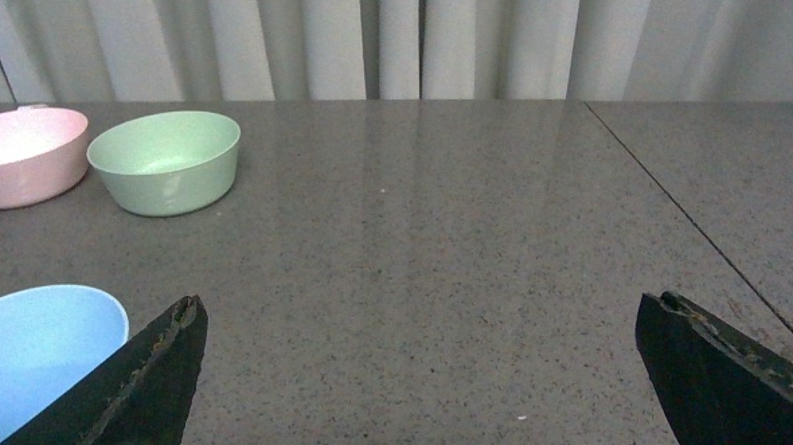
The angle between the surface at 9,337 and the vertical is 7 degrees.
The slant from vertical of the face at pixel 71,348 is 8 degrees.
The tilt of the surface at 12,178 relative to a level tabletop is 76 degrees.
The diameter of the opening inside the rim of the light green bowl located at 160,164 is 116mm.
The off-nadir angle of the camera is 57 degrees.
